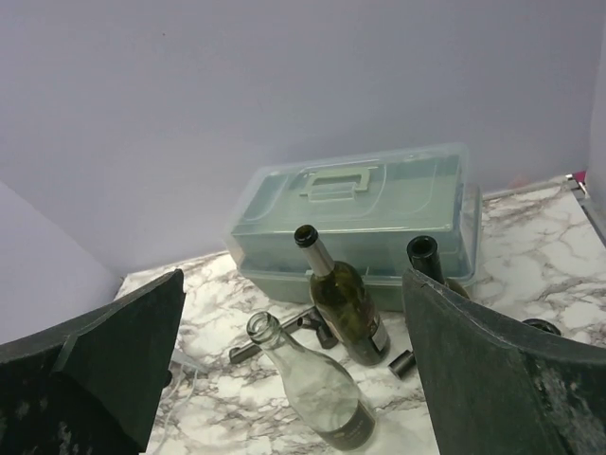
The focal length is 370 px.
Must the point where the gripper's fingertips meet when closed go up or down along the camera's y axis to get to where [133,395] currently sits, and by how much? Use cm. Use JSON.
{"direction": "down", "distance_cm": 2.8}

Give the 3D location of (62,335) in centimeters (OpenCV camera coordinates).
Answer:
(-5.6, 2.4, 8.5)

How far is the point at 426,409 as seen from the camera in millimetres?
527

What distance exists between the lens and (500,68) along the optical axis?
1.927 ft

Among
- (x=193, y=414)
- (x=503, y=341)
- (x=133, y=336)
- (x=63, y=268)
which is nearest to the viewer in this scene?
(x=503, y=341)

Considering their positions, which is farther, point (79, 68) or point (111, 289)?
point (111, 289)

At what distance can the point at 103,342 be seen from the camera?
0.294 ft

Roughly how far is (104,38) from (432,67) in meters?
0.544

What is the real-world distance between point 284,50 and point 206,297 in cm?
56.1

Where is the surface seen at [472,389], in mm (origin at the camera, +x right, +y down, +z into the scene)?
(39, 38, 87)

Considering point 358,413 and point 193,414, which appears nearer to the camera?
point 358,413

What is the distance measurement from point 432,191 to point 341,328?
0.233 meters

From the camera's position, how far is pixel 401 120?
26.32 inches

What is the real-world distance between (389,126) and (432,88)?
0.096 metres

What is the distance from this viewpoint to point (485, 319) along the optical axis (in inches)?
3.61

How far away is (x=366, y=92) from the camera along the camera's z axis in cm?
63.7

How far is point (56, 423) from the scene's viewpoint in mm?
73

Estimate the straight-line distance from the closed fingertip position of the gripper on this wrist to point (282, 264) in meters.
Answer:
0.511

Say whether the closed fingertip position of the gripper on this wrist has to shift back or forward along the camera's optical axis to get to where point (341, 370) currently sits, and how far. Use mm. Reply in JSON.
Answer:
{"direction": "forward", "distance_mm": 303}

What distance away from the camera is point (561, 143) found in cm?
67.1

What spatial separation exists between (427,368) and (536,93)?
0.658 meters

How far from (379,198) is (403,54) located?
239 mm

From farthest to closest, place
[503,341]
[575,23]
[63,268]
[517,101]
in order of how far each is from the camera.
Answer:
[63,268]
[517,101]
[575,23]
[503,341]

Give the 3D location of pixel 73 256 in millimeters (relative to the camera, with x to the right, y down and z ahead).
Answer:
(-624, 70, 986)

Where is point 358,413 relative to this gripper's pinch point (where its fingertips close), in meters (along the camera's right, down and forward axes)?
(0.072, 0.211, 0.315)

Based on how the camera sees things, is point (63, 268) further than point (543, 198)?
Yes

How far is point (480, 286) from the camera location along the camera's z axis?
62.2cm
